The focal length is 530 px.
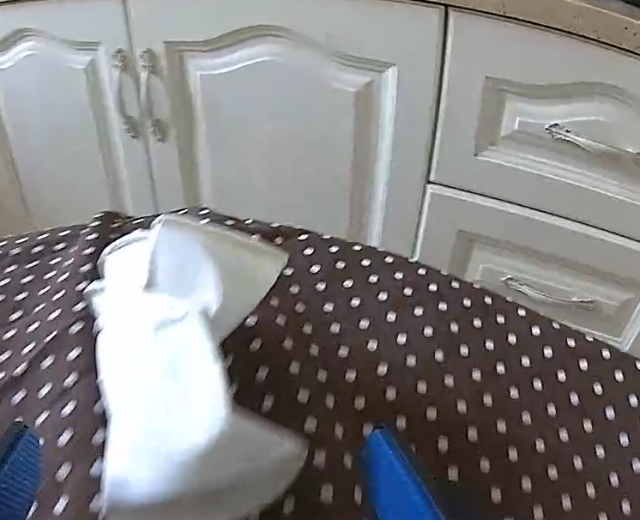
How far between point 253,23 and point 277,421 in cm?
54.8

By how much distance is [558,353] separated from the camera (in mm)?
197

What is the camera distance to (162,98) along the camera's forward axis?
0.69 m

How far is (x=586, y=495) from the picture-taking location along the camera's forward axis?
0.487ft

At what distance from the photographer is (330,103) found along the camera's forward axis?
633 millimetres

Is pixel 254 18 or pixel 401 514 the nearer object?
pixel 401 514

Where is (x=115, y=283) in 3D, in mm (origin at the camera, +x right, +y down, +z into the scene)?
(-58, 6, 142)

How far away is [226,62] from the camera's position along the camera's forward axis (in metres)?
0.64

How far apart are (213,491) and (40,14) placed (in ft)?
2.58

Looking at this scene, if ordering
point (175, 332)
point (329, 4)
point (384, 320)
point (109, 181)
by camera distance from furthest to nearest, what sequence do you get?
1. point (109, 181)
2. point (329, 4)
3. point (384, 320)
4. point (175, 332)

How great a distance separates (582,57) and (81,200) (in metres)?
0.81

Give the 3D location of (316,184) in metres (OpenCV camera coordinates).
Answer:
(-0.002, -0.101, 0.709)

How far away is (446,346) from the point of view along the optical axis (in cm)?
19.8

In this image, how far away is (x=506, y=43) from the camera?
20.47 inches

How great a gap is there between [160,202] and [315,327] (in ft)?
2.20

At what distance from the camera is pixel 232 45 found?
2.035 feet

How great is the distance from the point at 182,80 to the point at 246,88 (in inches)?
3.73

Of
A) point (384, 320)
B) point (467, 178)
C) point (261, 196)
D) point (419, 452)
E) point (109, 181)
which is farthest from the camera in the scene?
point (109, 181)

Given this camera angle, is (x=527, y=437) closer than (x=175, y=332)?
No

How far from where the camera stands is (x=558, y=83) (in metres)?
0.53

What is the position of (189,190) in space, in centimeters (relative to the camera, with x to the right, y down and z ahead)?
(-19.6, -10.6, 78.4)

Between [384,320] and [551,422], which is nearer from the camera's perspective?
[551,422]

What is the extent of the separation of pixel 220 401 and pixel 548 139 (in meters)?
0.57
